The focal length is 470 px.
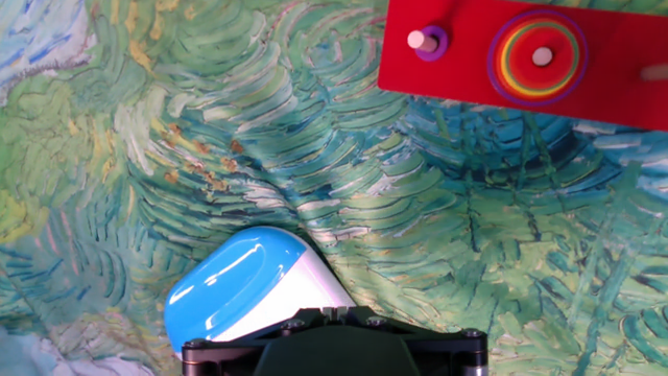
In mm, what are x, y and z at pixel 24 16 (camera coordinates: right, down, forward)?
(-259, -147, 388)

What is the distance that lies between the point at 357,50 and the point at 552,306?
213 millimetres

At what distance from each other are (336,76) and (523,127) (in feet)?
0.412

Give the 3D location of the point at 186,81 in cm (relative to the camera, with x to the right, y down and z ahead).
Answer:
(-11.4, -8.5, 35.6)

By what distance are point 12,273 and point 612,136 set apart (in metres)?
0.537

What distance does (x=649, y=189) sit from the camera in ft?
0.917

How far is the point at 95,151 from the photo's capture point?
0.401m

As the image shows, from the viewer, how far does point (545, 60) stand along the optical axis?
218mm

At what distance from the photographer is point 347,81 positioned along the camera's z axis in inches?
12.60

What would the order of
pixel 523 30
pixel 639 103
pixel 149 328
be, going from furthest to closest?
pixel 149 328
pixel 639 103
pixel 523 30

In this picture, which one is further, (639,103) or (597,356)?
(597,356)

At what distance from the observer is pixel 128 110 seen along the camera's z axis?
14.88 inches

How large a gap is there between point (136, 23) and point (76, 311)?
0.919 ft

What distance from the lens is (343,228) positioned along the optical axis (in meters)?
0.344

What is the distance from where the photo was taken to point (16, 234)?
45.7 cm

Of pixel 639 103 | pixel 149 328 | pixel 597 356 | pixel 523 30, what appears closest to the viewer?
pixel 523 30

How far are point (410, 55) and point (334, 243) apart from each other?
0.140 m

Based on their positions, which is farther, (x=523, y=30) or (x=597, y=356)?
(x=597, y=356)

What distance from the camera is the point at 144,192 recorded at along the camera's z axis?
0.393 m

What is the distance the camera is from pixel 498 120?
0.297 meters

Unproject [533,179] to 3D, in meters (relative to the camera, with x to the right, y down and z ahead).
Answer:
(0.123, -0.010, 0.298)

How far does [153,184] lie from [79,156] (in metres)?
0.079

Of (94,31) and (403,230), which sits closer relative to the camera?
(403,230)
